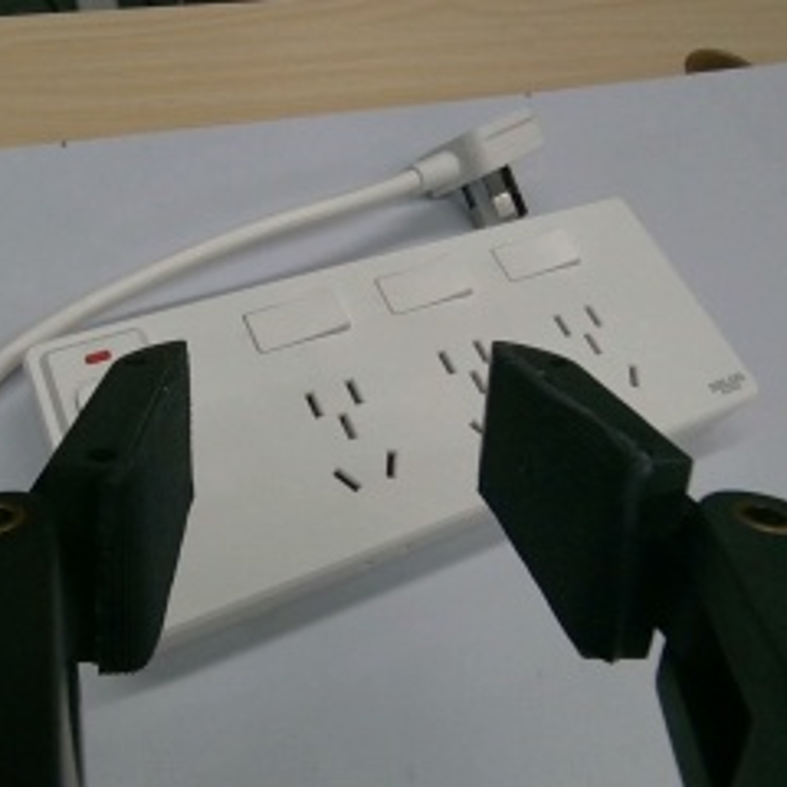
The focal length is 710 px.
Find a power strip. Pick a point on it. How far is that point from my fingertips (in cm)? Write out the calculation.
Where the fingertips would meet: at (355, 406), depth: about 11.2 cm
Power strip: at (342, 352), depth: about 20.7 cm
Forward = object depth - fingertip depth = 20.7 - 11.2 = 9.5 cm
Right of the fingertips: about 0.5 cm
Down from the fingertips: about -1.4 cm
Straight-line distance = sqrt(forward^2 + right^2 + down^2) = sqrt(9.5^2 + 0.5^2 + (-1.4)^2) = 9.6 cm
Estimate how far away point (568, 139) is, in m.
0.30
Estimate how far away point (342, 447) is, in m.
0.19
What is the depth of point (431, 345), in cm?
21.3
